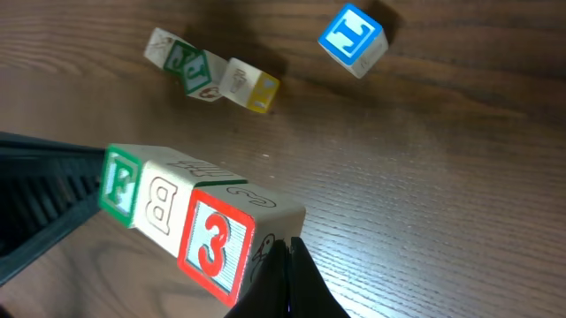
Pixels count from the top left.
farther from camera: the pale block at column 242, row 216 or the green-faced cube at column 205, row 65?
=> The green-faced cube.
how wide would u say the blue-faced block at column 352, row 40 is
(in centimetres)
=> About 3.9 cm.
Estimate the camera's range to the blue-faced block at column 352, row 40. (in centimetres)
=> About 17.5 cm.
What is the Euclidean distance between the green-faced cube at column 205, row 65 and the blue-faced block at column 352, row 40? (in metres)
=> About 0.117 m.
